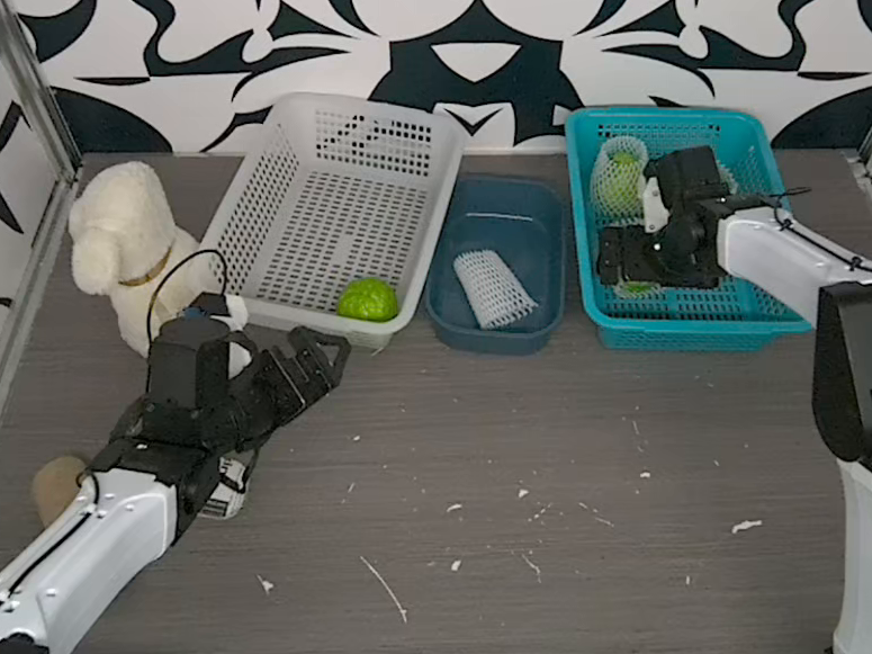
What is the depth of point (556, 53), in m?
1.141
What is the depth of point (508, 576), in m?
0.867
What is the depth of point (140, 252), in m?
0.899
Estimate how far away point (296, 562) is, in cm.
87.5
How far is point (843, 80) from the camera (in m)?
1.169
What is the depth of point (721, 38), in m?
1.140
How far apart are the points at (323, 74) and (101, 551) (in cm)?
75.3
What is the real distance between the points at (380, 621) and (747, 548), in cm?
38.4
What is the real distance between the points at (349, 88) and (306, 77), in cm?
6.0
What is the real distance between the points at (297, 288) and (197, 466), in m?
0.445
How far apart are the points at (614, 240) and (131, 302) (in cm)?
55.5
